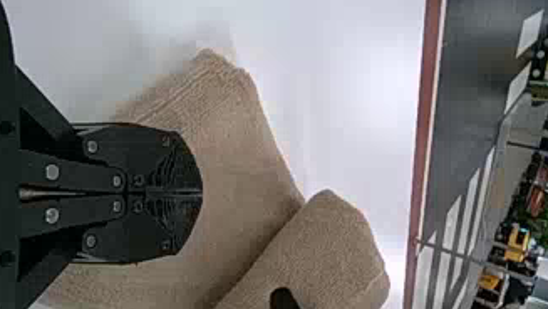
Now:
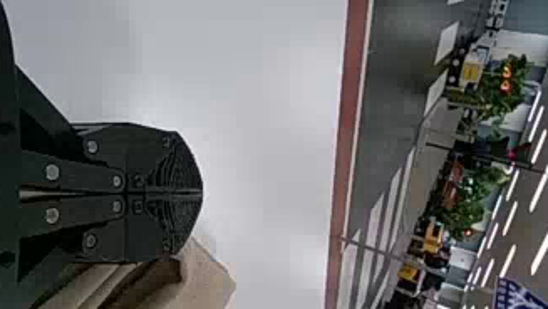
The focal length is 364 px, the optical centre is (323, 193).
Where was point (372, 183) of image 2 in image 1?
[449, 184]
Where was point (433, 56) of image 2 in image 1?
[514, 49]
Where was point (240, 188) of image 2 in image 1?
[325, 130]
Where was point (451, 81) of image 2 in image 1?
[535, 75]
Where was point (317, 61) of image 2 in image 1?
[399, 8]
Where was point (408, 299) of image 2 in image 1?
out of view
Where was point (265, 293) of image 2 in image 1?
hidden
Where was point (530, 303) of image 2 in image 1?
out of view
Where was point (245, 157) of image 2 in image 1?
[330, 96]
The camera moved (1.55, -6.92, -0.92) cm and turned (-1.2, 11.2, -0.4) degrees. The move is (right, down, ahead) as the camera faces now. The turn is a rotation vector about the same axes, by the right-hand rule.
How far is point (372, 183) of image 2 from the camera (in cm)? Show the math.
Match in image 1: (449, 184)
Lens distortion: small
With the camera's turn undone = (449, 184) rotated by (1.2, -11.2, 0.4) degrees = (374, 178)
Parallax in y = 178 - 183 = -5 px, too small to triangulate
Estimated depth ≈ 456.4 cm
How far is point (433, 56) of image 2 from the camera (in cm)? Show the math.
Match in image 1: (514, 49)
Lens distortion: small
With the camera's turn undone = (514, 49) rotated by (1.2, -11.2, 0.4) degrees = (433, 53)
Parallax in y = 53 - 56 = -3 px, too small to triangulate
Estimated depth ≈ 585.2 cm
